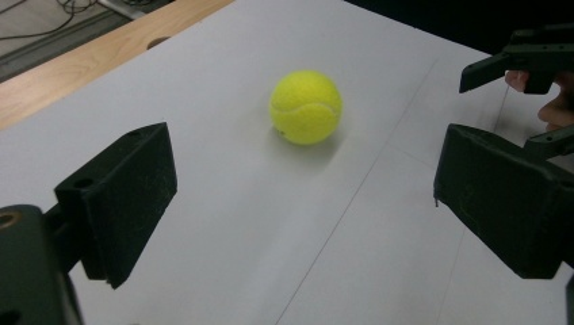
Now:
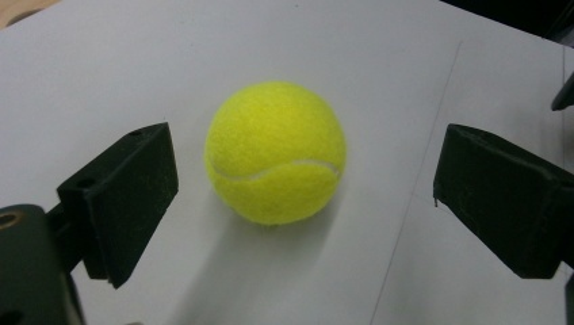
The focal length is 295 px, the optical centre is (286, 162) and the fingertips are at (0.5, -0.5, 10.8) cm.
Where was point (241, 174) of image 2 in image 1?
[289, 108]
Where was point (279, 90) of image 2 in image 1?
[309, 72]
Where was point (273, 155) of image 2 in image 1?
[304, 99]
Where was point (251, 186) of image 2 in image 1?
[293, 114]
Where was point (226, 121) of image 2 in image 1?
[283, 85]
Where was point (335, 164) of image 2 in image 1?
[334, 108]
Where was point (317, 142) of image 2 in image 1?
[325, 95]
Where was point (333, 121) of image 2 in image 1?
[334, 88]
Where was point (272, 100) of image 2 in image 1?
[305, 76]
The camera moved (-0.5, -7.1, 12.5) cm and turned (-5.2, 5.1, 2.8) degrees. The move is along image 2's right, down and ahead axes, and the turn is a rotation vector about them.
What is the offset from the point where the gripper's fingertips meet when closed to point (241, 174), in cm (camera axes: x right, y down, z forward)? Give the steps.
In image 1: (289, 108)
Lens distortion: small
With the camera's turn undone = (289, 108) rotated by (5.2, -5.1, -2.8) degrees = (259, 80)
Shift in y = 80 - 174 = -94 px
Pixels from centre = 80 - 162 = -82 px
Depth = (focal length · move down - pixels from centre · move ahead) / shift = (295 · (-7.1) - (-82) · 12.5) / (-94) = (-2094.5 - (-1025)) / (-94) = -1069.5 / (-94) = 11.4 cm
Right of the camera = (x - centre x) · depth / focal length = (241 - 286) · 11.4 / 295 = -1.7 cm
Down from the camera = (y - centre y) · depth / focal length = (174 - 162) · 11.4 / 295 = 0.5 cm
Offset = (right, down, depth) - fingertips = (-1.7, 0.5, 11.4) - (0.5, -0.5, 10.8) = (-2.2, 1.0, 0.6) cm
Between the fingers? maybe
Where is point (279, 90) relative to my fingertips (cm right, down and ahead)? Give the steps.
In image 1: (309, 72)
Lens distortion: small
With the camera's turn undone = (309, 72) rotated by (5.2, -5.1, -2.8) degrees = (278, 42)
Shift in y = 42 - 90 = -48 px
Pixels from centre = 42 - 162 = -120 px
Depth = (focal length · move down - pixels from centre · move ahead) / shift = (295 · (-7.1) - (-120) · 12.5) / (-48) = (-2094.5 - (-1500)) / (-48) = -594.5 / (-48) = 12.4 cm
Right of the camera = (x - centre x) · depth / focal length = (279 - 286) · 12.4 / 295 = -0.3 cm
Down from the camera = (y - centre y) · depth / focal length = (90 - 162) · 12.4 / 295 = -3.0 cm
Offset = (right, down, depth) - fingertips = (-0.3, -3.0, 12.4) - (0.5, -0.5, 10.8) = (-0.8, -2.5, 1.6) cm
Between the fingers? no
